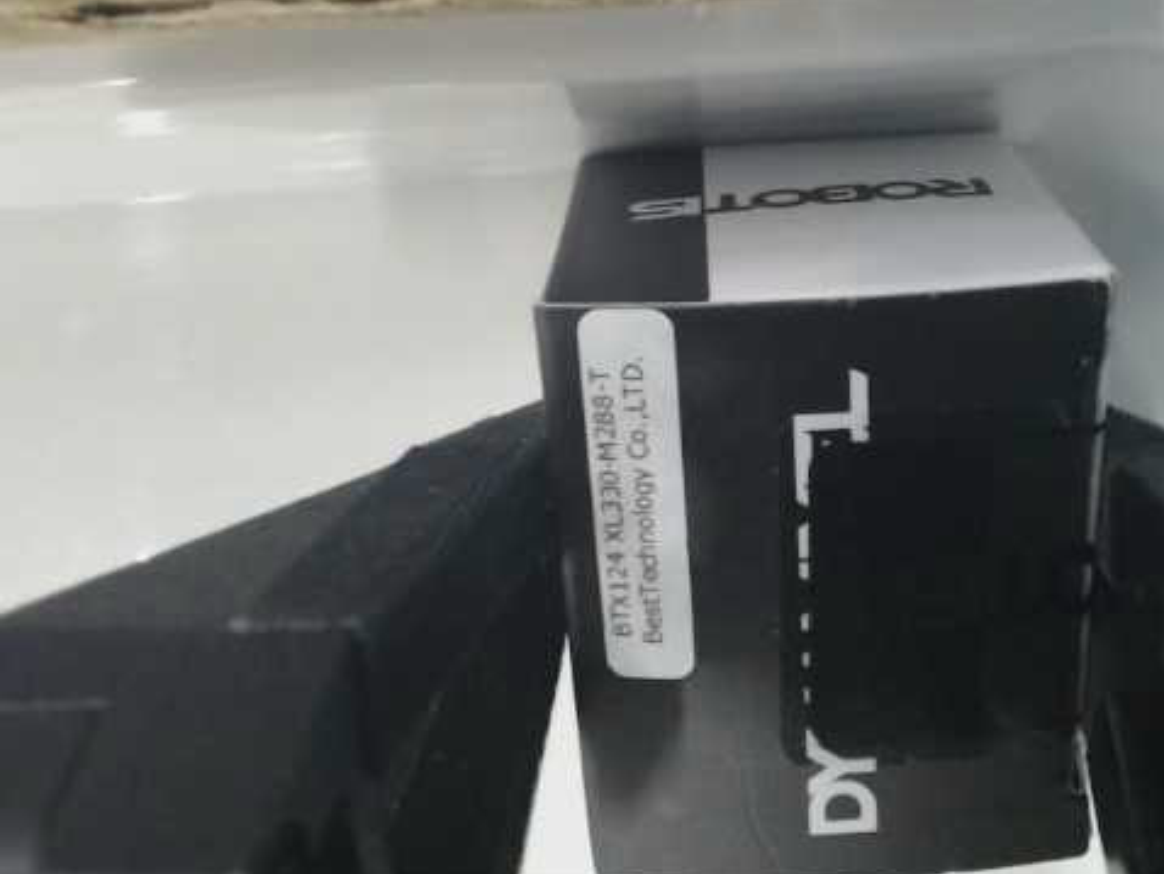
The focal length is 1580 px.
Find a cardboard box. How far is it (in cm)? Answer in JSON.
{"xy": [824, 354], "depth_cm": 11.5}
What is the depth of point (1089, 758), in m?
0.133
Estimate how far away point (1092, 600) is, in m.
0.131
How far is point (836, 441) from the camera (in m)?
0.118
